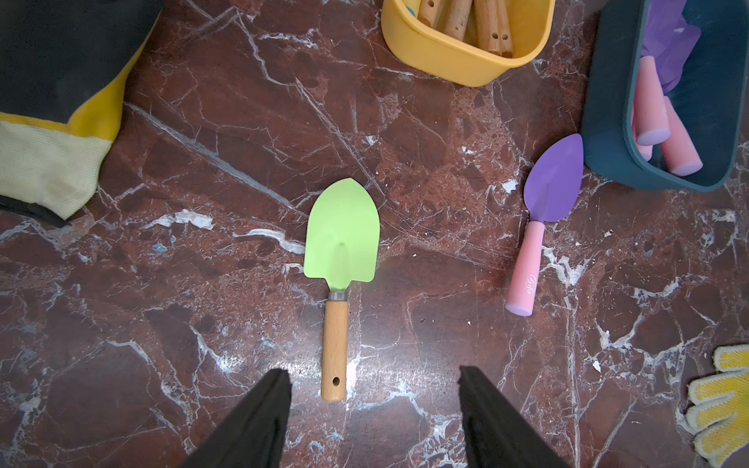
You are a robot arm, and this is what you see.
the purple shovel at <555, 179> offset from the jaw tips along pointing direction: 24.9cm
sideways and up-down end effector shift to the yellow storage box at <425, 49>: right: 4.9cm and up: 12.0cm
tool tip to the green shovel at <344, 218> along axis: 17.9cm
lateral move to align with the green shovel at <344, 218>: left: 2.8cm
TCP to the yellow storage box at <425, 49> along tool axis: 22.9cm
